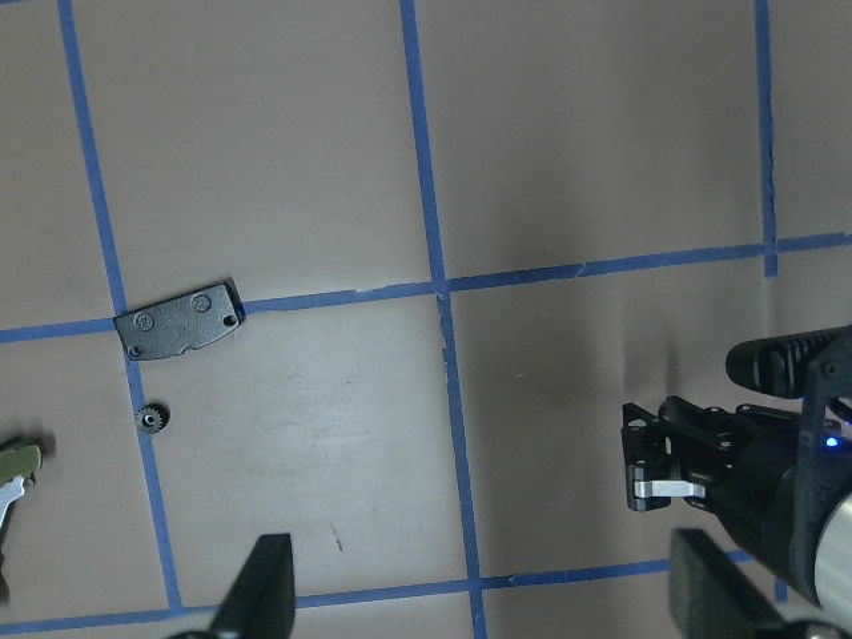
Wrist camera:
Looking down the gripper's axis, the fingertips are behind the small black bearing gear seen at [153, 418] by 30.2 cm.
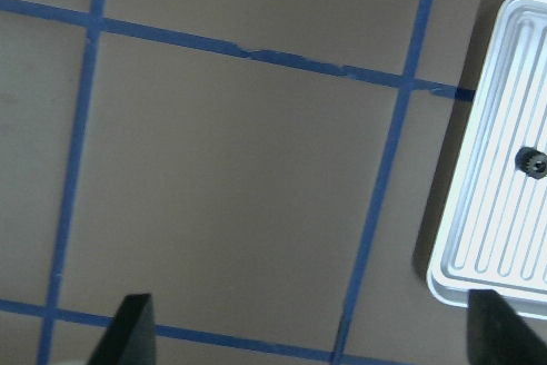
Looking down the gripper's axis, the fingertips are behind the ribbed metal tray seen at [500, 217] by 25.6 cm.
